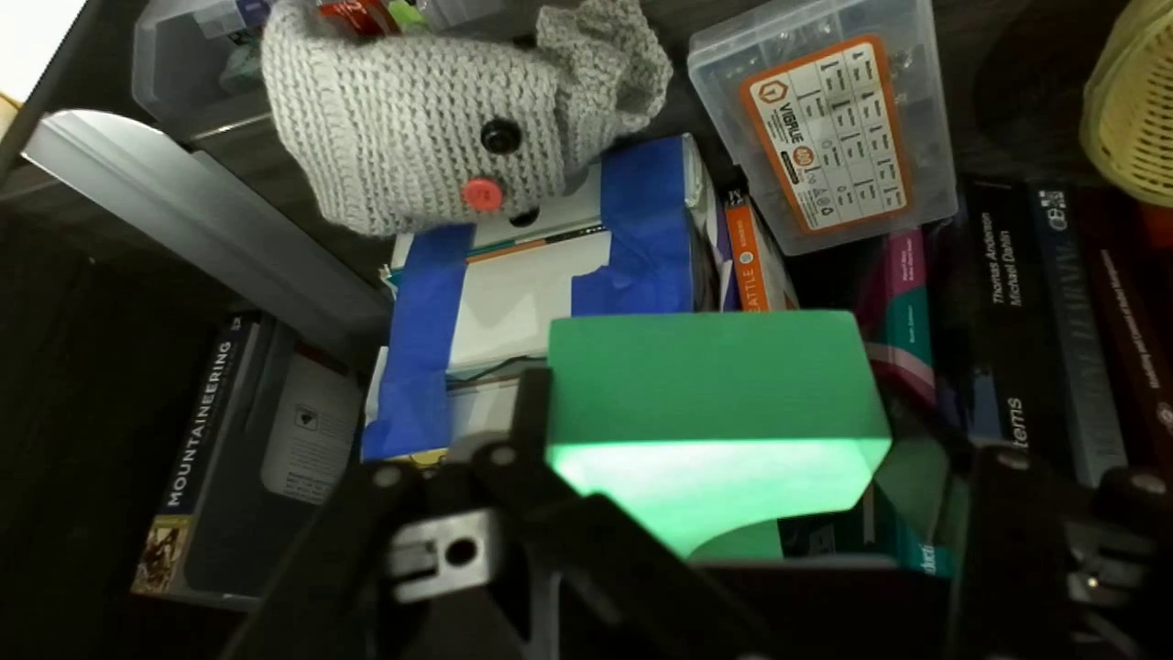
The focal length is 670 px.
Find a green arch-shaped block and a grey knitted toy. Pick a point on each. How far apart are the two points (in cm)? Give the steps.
Green arch-shaped block: at (710, 376), depth ≈ 14.8 cm
Grey knitted toy: at (422, 128), depth ≈ 29.7 cm
Offset in the image plane ≈ 14.1 cm
Depth offset = 29.7 − 14.8 = 14.9 cm
Total distance = √(offset in the image plane² + depth offset²) = √(14.1² + 14.9²) = 20.5 cm
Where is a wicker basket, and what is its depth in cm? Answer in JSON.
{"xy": [1136, 110], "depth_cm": 30.4}
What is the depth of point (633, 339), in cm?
15.6
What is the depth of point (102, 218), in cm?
45.0
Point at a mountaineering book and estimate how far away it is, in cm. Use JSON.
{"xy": [202, 430], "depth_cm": 52.3}
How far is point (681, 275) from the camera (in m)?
0.33
